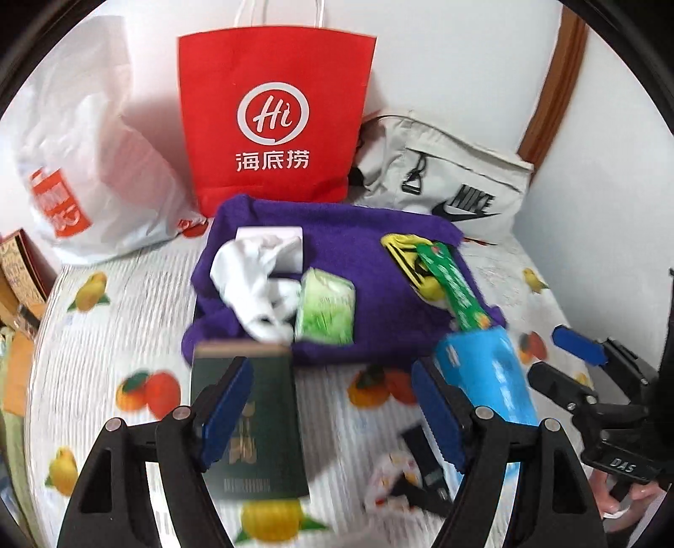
Q: To get to the green tissue pack at (324,311), what vertical direction in the photo does the dark green box at (248,421) need to move in?
A: Up
Q: Does the green tissue pack at (324,311) have a width smaller than 1 inch? Write 1 for yes and 0 for no.
A: 0
Q: Where the blue pack at (488,380) is the reference, is the white sock right or left of it in the photo?
A: Left
Q: Thinking about the grey Nike bag at (447,176), would the blue pack at (488,380) need to go farther away from the camera or closer to the camera to end up in the same spot?
A: Farther
